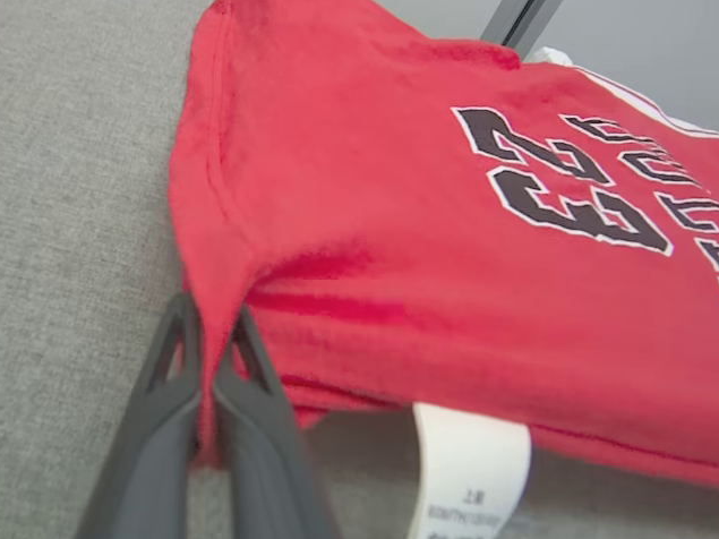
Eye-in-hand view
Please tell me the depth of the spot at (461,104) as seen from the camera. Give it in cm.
29.9
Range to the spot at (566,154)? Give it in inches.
12.0
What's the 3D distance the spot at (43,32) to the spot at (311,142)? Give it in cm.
14.0
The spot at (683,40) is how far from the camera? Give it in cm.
76.3
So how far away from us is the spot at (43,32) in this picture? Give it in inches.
8.9
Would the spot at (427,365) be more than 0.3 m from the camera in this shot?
nope
